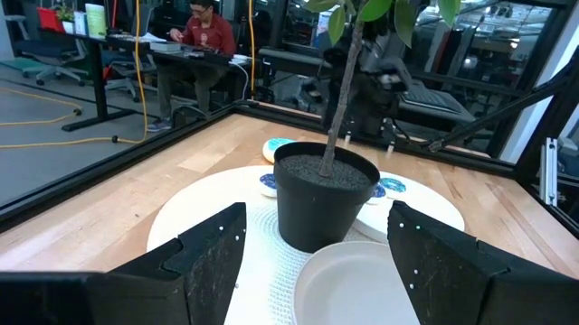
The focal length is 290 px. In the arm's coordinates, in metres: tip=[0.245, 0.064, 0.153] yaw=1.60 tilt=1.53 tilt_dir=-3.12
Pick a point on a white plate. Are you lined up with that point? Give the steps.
White plate: at (348, 290)
Going straight down, the gripper lands: below the picture
Error right in the picture: about 0.076 m
Error up in the picture: about 0.131 m
Picture right, in the arm's axes = (cos(yaw), sin(yaw)) = (cos(1.60), sin(1.60)) = (-0.029, 1.000)
Picture up, in the arm's axes = (-sin(yaw), cos(yaw)) = (-1.000, -0.029)
Move = error right * picture right + error up * picture up = 0.076 * (-0.029, 1.000) + 0.131 * (-1.000, -0.029) = (-0.133, 0.072) m
Goal = tip + move = (0.245, 0.064) + (-0.133, 0.072) = (0.112, 0.136) m
Distance to move = sqrt((-0.133)^2 + 0.072^2) = 0.151 m
Lined up (within 0.02 m)? 0.151 >= 0.02, so no
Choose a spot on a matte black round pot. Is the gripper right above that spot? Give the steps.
Matte black round pot: at (318, 208)
Going straight down, the gripper lands: below the picture
Error right in the picture: about 0.034 m
Error up in the picture: about 0.167 m
Picture right, in the arm's axes = (cos(yaw), sin(yaw)) = (cos(1.60), sin(1.60)) = (-0.029, 1.000)
Picture up, in the arm's axes = (-sin(yaw), cos(yaw)) = (-1.000, -0.029)
Move = error right * picture right + error up * picture up = 0.034 * (-0.029, 1.000) + 0.167 * (-1.000, -0.029) = (-0.168, 0.029) m
Goal = tip + move = (0.245, 0.064) + (-0.168, 0.029) = (0.077, 0.093) m
Distance to move = sqrt((-0.168)^2 + 0.029^2) = 0.170 m
Lined up (within 0.02 m)? 0.170 >= 0.02, so no
